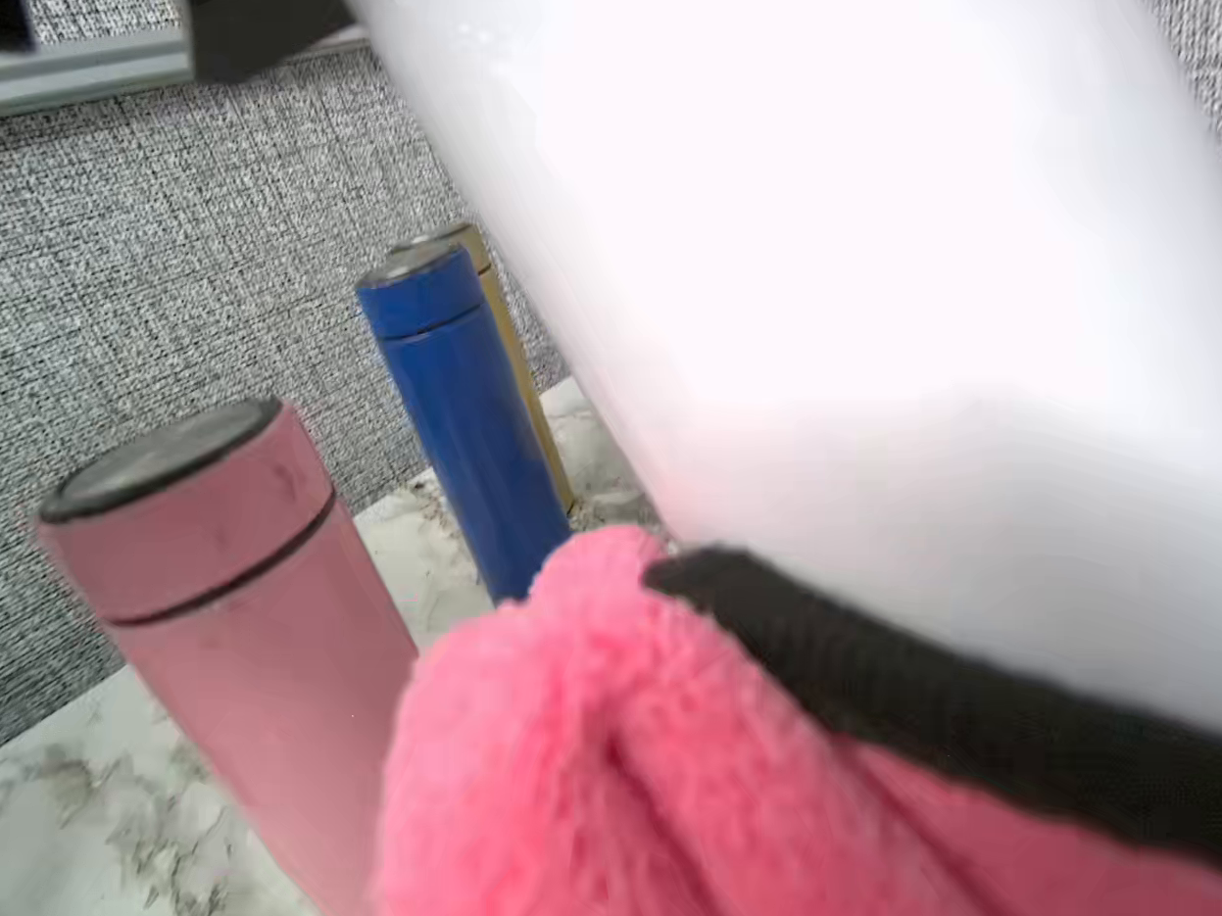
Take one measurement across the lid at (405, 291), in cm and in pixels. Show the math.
True size ≈ 5.8 cm
Opposite edges: (362, 309), (472, 264)
Size in the image = √((472 − 362)² + (309 − 264)²) = 119 px
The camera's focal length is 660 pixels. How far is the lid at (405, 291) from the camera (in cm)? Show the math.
Distance = focal length × true size ÷ size in the image = 660 × 5.8 ÷ 119 = 32.2 cm
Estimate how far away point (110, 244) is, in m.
0.510
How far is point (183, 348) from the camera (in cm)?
55.2
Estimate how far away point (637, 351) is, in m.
0.067
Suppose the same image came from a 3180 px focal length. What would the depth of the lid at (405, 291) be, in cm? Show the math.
Distance = focal length × true size ÷ size in the image = 3180 × 5.8 ÷ 119 = 155.0 cm
